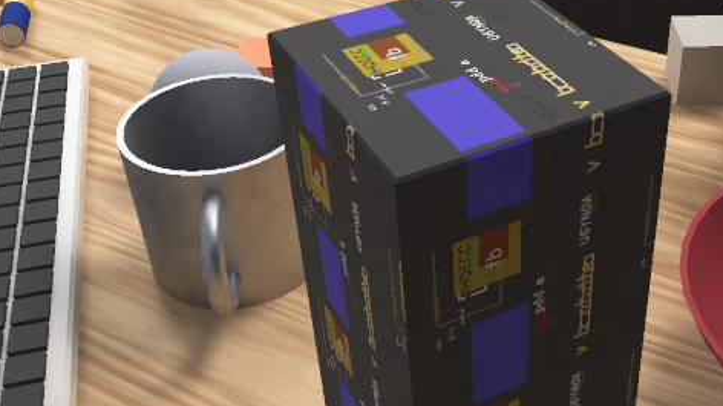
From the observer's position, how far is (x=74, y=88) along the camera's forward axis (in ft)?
2.11

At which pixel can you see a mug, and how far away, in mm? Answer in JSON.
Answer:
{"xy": [232, 196], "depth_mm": 451}

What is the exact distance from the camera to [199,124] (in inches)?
20.58

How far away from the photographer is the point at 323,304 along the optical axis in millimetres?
289

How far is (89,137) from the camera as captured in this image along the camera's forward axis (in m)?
0.62

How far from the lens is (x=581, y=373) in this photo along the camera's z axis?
25.8cm

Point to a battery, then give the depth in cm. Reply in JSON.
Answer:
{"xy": [16, 16], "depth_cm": 72.2}

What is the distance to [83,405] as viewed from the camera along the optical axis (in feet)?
1.47

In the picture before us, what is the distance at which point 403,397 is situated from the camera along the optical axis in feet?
0.79

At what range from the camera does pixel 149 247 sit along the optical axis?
49.1 cm
